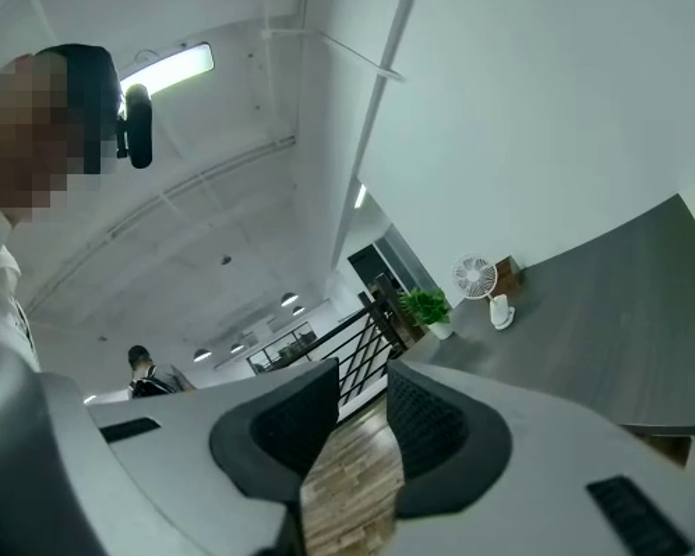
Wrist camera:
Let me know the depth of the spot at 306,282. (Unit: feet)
19.0 ft
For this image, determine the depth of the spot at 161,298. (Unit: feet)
12.6 ft
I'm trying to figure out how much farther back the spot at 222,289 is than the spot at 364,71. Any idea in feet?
13.4 ft
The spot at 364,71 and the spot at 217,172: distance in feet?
7.0 ft
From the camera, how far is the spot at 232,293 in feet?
17.8 ft
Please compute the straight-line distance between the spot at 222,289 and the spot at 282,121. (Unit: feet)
14.4 ft
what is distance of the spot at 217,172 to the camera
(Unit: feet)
7.2 ft
